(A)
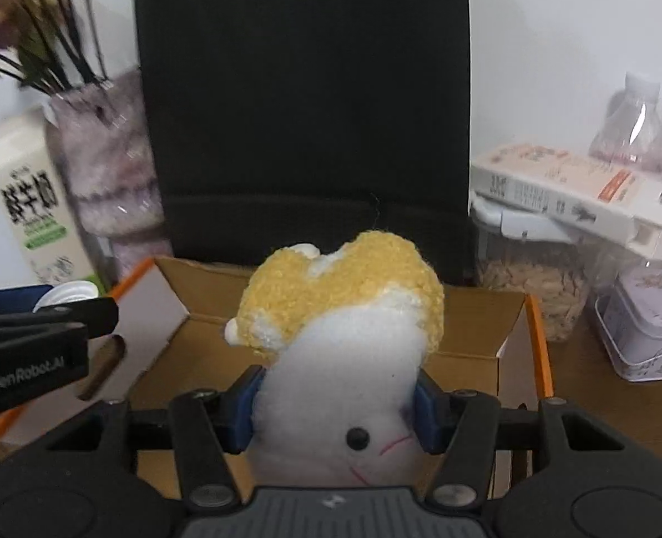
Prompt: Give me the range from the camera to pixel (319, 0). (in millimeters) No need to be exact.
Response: 217 mm

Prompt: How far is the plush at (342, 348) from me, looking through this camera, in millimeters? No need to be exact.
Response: 119 mm

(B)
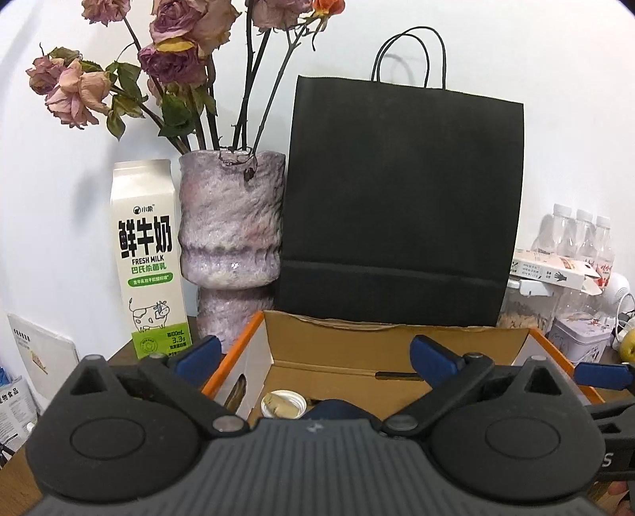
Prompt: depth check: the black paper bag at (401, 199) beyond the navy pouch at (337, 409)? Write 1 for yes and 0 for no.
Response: 1

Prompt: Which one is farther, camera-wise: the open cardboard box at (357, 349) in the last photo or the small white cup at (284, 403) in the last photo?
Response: the open cardboard box

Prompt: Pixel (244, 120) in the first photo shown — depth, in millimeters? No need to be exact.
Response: 280 mm

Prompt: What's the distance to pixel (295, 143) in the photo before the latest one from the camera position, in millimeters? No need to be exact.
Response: 277 mm

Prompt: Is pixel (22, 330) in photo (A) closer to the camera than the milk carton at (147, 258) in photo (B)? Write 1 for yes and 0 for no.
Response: 1

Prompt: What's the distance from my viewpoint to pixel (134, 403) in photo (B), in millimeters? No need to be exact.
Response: 58 mm

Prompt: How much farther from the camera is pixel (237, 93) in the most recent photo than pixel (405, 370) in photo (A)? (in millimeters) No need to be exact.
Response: 252 mm

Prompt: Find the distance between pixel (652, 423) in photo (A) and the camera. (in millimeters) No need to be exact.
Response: 230 mm

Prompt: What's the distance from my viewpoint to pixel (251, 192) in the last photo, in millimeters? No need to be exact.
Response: 290 mm

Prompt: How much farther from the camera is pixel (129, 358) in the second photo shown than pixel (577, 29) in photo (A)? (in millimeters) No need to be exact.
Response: 45 mm

